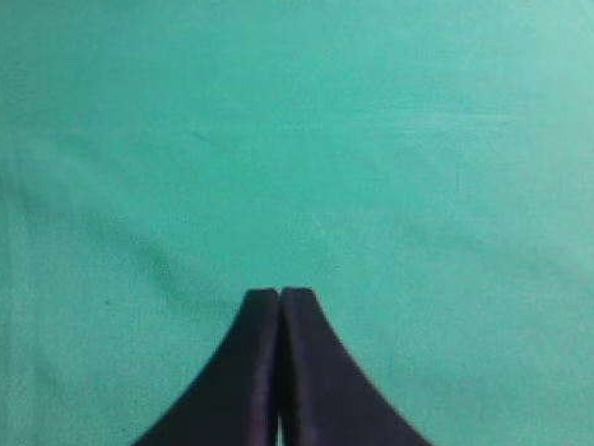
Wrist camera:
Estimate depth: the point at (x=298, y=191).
343 millimetres.
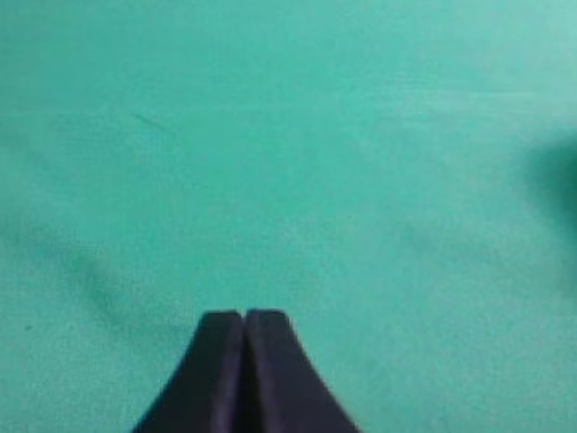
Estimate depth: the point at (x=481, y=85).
385 millimetres.
